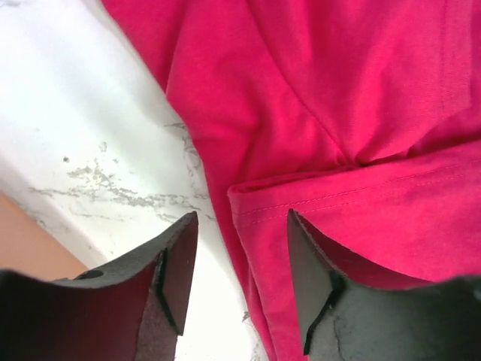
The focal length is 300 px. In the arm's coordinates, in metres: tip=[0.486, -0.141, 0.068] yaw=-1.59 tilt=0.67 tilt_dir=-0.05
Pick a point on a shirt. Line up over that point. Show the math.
Shirt: pixel (338, 113)
Spot straight below the gripper: (241, 207)
Offset right in the picture ~ 0.058 m
Offset up in the picture ~ 0.052 m
Picture right, in the arm's axes = (cos(yaw), sin(yaw)) = (cos(-1.59), sin(-1.59)) = (-0.019, -1.000)
Picture up, in the arm's axes = (-sin(yaw), cos(yaw)) = (1.000, -0.019)
Move = offset right * picture right + offset up * picture up = 0.058 * (-0.019, -1.000) + 0.052 * (1.000, -0.019) = (0.051, -0.059) m
Target = tip + move = (0.486, -0.141) + (0.051, -0.059) = (0.537, -0.200) m
Length of the move = sqrt(0.051**2 + (-0.059)**2) = 0.078 m
Lined up before the move (within 0.02 m)? 0.078 >= 0.02, so no
